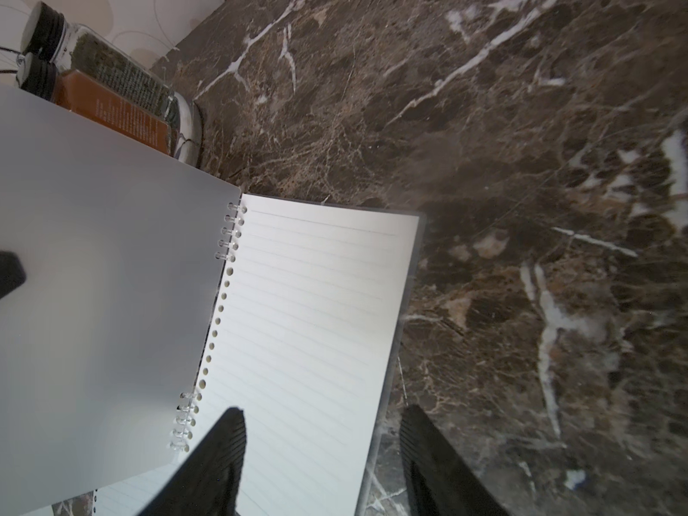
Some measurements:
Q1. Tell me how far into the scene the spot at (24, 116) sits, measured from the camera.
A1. The depth of the spot at (24, 116) is 4.9 inches.

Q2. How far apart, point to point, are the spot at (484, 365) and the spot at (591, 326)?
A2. The straight-line distance between the spot at (484, 365) and the spot at (591, 326) is 1.8 inches.

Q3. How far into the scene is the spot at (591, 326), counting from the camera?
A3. In camera coordinates, the spot at (591, 326) has a depth of 5.3 inches.

